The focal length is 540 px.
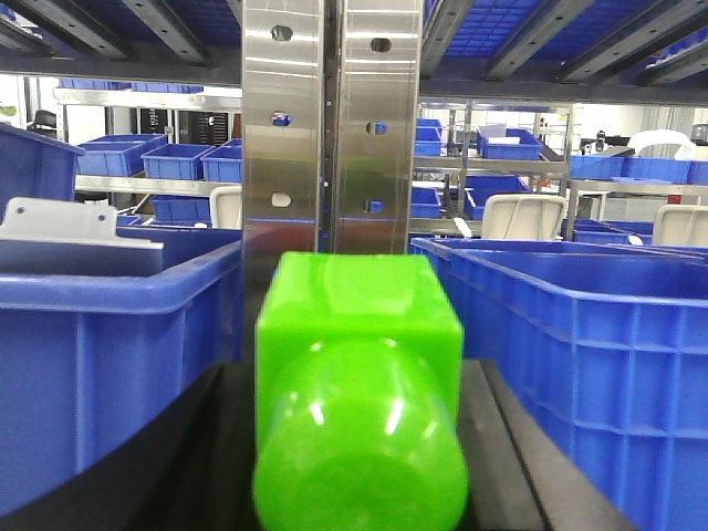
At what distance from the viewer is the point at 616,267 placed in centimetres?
72.5

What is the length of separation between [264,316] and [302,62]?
259 mm

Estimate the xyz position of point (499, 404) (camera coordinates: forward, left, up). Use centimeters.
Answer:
(10.2, -3.0, -3.0)

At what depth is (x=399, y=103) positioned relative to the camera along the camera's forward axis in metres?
0.338

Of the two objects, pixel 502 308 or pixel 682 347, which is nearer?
pixel 682 347

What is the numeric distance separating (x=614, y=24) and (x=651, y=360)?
2.329 ft

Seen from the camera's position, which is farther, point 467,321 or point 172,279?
point 467,321

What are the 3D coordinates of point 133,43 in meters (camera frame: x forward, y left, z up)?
(0.934, 0.350, 0.339)

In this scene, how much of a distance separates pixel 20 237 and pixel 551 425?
32.9 cm

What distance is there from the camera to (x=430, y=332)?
3.43 inches

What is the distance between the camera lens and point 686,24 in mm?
799

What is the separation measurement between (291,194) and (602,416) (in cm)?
22.3

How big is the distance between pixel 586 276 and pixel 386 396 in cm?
72.2

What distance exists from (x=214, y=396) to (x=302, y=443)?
0.033m

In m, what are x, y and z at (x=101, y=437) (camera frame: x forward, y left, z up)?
(0.286, 0.124, -0.102)

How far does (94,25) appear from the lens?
86.1cm

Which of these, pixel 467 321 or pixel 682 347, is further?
pixel 467 321

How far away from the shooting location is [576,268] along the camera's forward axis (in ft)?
2.373

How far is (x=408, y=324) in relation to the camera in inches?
3.46

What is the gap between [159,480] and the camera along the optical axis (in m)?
0.075

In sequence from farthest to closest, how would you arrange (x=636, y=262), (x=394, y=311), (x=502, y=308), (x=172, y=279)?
1. (x=636, y=262)
2. (x=502, y=308)
3. (x=172, y=279)
4. (x=394, y=311)

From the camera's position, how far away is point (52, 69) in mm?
951

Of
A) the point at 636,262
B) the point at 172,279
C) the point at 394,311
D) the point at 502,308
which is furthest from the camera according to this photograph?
the point at 636,262
